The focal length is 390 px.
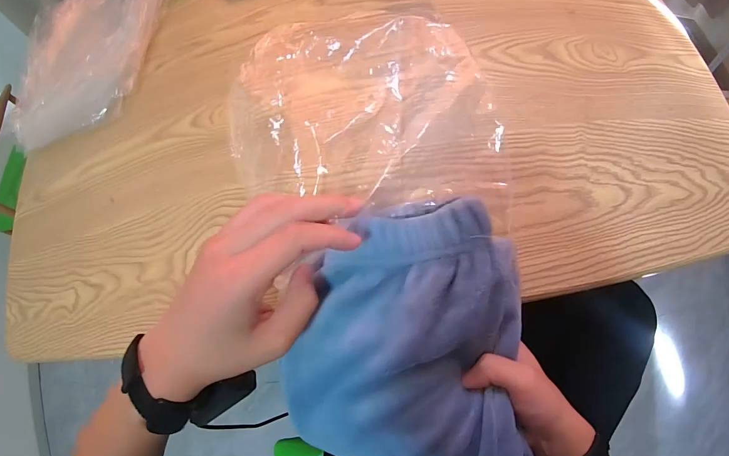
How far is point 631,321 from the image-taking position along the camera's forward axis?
0.380 m

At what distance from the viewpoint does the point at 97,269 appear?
410 mm

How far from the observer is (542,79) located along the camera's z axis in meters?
0.391

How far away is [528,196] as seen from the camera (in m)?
0.357

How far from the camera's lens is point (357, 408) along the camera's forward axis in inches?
9.72

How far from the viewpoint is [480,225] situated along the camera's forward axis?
24.5cm

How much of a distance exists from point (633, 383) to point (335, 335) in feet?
1.324

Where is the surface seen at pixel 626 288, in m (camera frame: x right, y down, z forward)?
(0.319, 0.067, 0.388)

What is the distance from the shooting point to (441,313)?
0.242 meters

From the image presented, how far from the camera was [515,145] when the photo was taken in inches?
14.57

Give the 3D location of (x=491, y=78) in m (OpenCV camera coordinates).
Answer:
(0.139, -0.171, 0.396)

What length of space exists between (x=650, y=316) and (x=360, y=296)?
384mm

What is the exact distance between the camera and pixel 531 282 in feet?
1.083

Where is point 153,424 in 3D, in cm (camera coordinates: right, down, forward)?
(-14.4, 12.6, 20.4)
